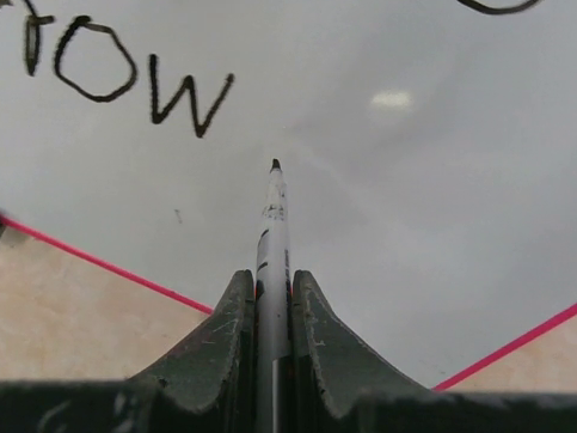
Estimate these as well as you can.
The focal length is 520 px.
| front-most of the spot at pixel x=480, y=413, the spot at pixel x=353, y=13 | the spot at pixel x=480, y=413 |
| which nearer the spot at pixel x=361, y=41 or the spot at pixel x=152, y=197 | the spot at pixel x=361, y=41 |
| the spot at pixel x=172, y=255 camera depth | 277 millimeters |
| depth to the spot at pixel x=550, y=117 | 173 millimeters |
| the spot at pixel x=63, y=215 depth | 272 millimeters |
